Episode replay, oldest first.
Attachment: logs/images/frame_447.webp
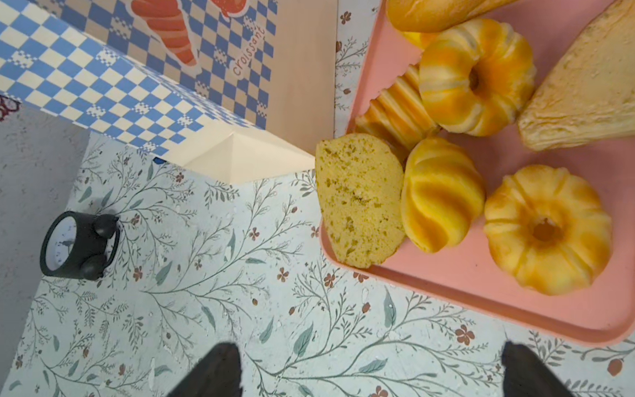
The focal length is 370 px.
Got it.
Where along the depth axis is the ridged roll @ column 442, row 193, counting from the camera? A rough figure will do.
26 centimetres
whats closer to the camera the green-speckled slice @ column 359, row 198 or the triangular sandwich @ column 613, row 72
the triangular sandwich
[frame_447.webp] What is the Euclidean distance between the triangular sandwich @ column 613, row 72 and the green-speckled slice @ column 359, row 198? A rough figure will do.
21 centimetres
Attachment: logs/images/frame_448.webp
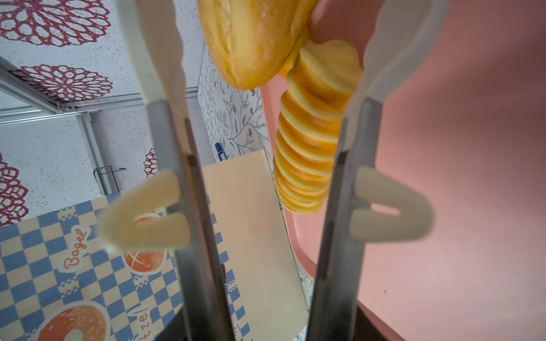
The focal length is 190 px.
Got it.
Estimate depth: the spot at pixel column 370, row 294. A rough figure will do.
17 centimetres
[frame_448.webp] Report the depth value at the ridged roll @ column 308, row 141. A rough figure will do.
13 centimetres
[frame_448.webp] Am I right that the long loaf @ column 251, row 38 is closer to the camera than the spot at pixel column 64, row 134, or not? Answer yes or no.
yes
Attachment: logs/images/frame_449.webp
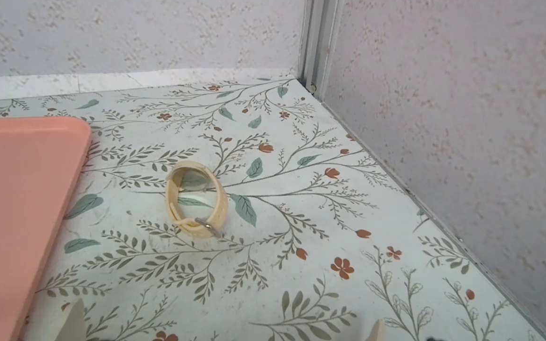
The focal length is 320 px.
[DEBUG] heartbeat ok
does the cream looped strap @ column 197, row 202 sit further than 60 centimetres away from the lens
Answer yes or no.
no
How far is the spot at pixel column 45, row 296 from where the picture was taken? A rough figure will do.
19 centimetres
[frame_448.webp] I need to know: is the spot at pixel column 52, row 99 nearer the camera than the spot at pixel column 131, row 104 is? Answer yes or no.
yes
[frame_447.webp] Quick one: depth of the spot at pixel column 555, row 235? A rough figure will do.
24 centimetres
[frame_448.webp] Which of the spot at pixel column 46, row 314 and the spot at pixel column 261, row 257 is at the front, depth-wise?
the spot at pixel column 46, row 314
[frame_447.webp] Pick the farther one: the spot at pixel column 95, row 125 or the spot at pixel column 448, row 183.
the spot at pixel column 95, row 125
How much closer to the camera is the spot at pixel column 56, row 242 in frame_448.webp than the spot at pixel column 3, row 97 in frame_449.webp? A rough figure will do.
23 centimetres
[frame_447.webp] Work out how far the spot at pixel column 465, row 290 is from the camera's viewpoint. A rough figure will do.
30 centimetres
